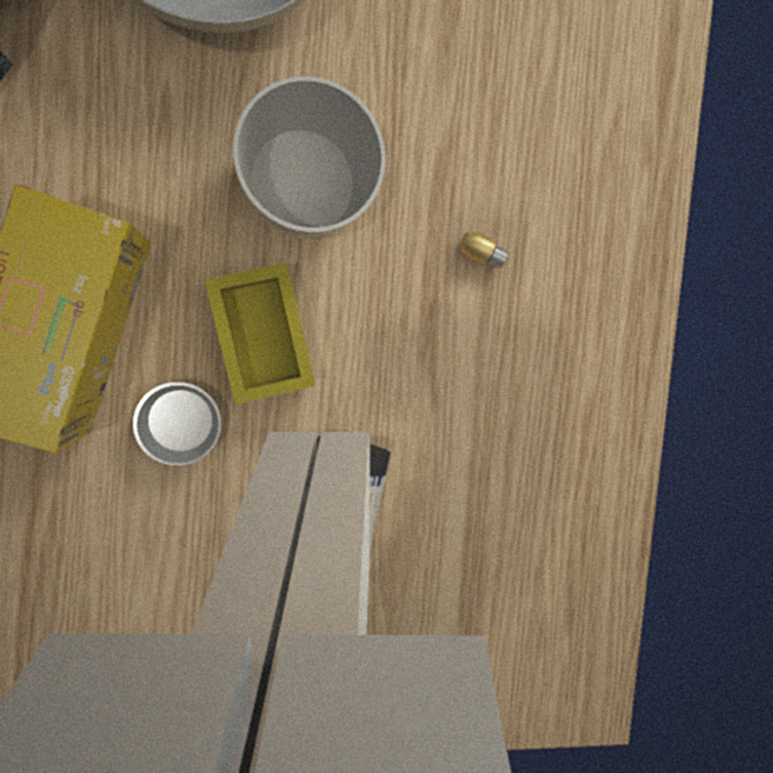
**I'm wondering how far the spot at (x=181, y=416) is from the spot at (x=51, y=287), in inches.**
4.8

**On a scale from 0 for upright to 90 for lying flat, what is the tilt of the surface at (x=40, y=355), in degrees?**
90

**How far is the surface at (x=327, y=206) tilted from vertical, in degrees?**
90

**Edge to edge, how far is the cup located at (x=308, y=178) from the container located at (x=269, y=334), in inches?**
0.7

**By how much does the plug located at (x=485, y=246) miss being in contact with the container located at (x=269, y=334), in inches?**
4.8

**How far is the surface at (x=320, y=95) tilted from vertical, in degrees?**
3

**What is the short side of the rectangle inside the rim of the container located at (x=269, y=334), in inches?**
1.4

